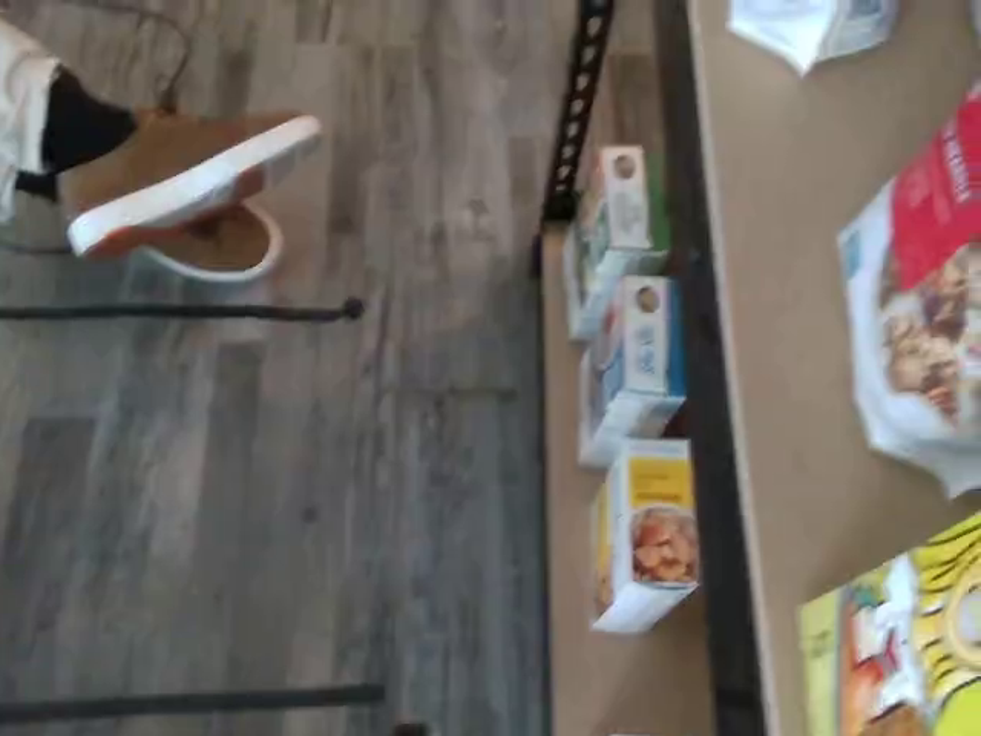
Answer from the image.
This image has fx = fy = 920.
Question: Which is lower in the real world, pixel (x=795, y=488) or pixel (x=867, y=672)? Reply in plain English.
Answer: It's pixel (x=795, y=488).

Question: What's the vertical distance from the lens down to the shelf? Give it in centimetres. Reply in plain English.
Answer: It's 31.9 centimetres up.

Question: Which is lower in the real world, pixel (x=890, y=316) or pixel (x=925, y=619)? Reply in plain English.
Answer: Pixel (x=890, y=316) is lower.

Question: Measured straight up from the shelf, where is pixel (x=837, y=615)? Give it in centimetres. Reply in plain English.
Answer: It's 3.1 centimetres up.

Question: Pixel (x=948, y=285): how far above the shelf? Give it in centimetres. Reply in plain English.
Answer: It's 6.5 centimetres up.

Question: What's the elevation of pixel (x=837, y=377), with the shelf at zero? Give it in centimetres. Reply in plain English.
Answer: Its height is 0.0 centimetres.

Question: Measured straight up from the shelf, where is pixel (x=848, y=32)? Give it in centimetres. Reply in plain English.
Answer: It's 1.8 centimetres up.

